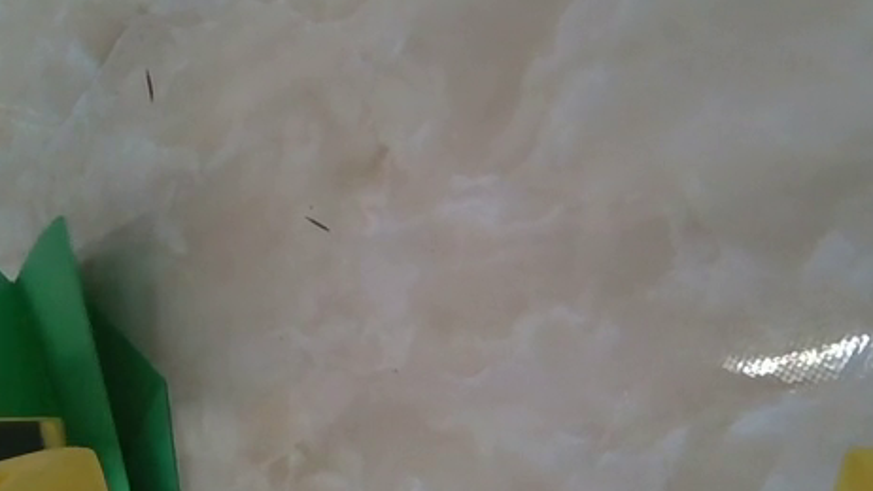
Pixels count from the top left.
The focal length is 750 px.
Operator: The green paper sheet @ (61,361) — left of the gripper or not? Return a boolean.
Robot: true
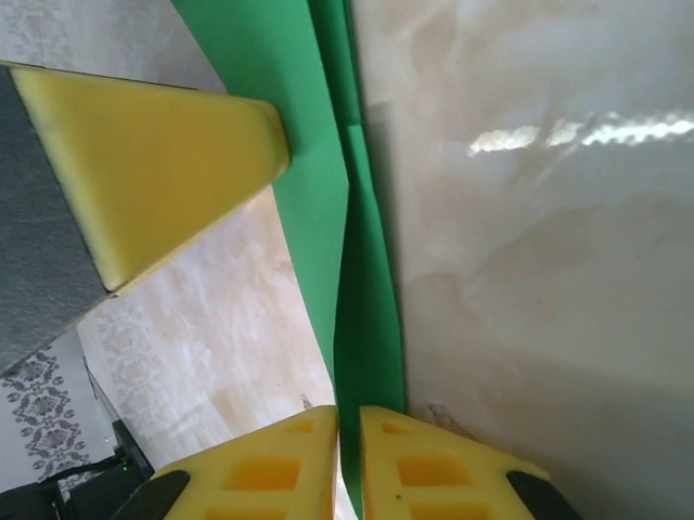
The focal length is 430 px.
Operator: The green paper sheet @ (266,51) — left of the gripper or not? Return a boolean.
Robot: true
